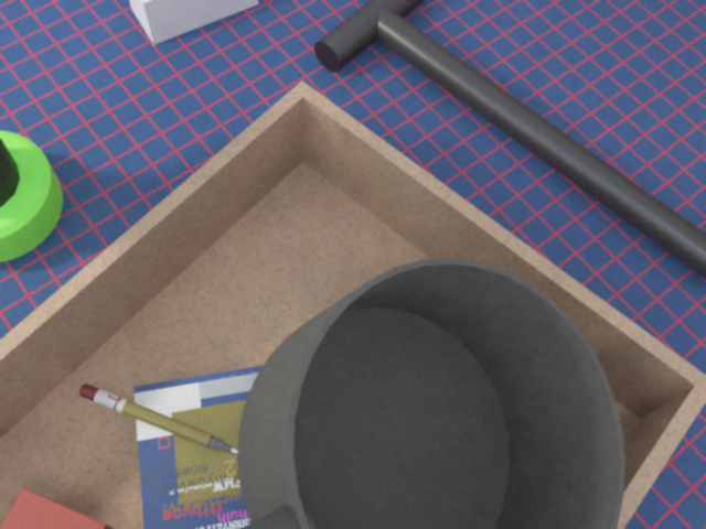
**which one is more distant the surface at (644,413) or the surface at (650,463)
Answer in a sentence.**
Of the surface at (644,413) and the surface at (650,463), the one farther from the camera is the surface at (644,413).

**Report the depth value at the pen at (152,418). Roughly is fine. Answer in a sentence.**
The range from the camera to the pen at (152,418) is 422 mm.

**camera to the surface at (40,504) distance pls
Roughly is fine. Answer in a sentence.**
The z-distance from the camera to the surface at (40,504) is 380 mm.

